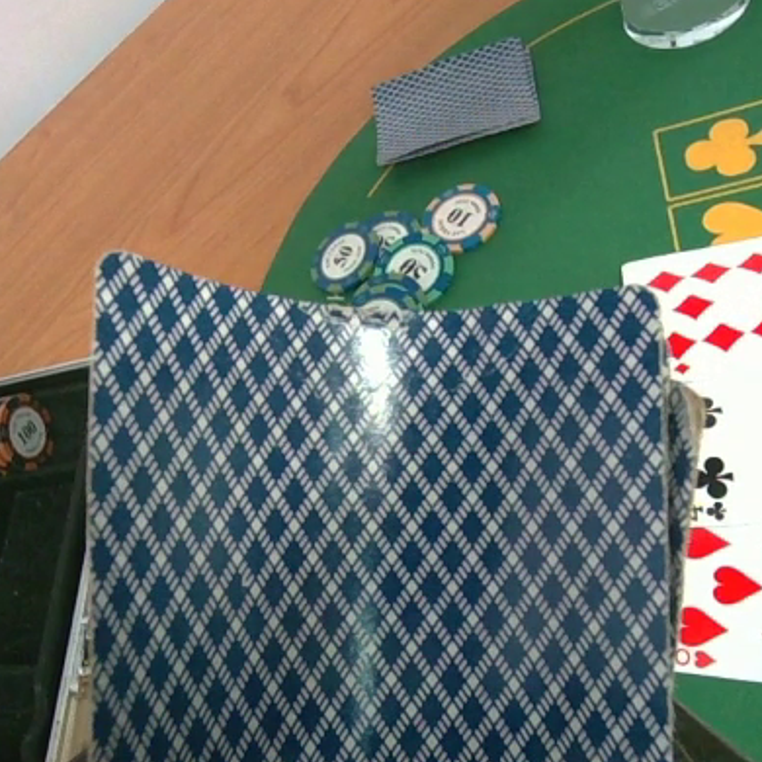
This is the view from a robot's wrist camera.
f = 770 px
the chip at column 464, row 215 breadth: 3.3 centimetres.
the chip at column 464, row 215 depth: 37.0 centimetres.
